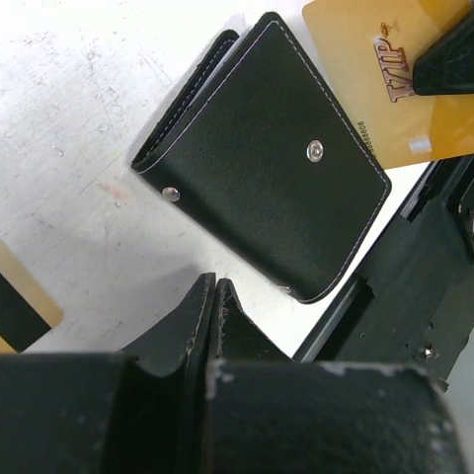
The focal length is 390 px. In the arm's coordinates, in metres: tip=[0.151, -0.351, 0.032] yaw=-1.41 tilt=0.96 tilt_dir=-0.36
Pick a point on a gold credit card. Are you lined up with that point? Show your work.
Gold credit card: pixel (389, 89)
Where the gripper would land, going straight down: (194, 278)
Gap right in the picture ≈ 0.067 m
Gap up in the picture ≈ 0.079 m
Picture right, in the arm's axes = (cos(yaw), sin(yaw)) = (cos(-1.41), sin(-1.41)) = (0.160, -0.987)
Picture up, in the arm's axes = (-sin(yaw), cos(yaw)) = (0.987, 0.160)
Move = gap right · picture right + gap up · picture up = 0.067 · (0.160, -0.987) + 0.079 · (0.987, 0.160) = (0.089, -0.053) m
New position = tip + move = (0.151, -0.351) + (0.089, -0.053) = (0.240, -0.404) m
Distance to move = √(0.089² + (-0.053)²) = 0.104 m
Lined up (within 0.02 m)? 0.104 ≥ 0.02, so no
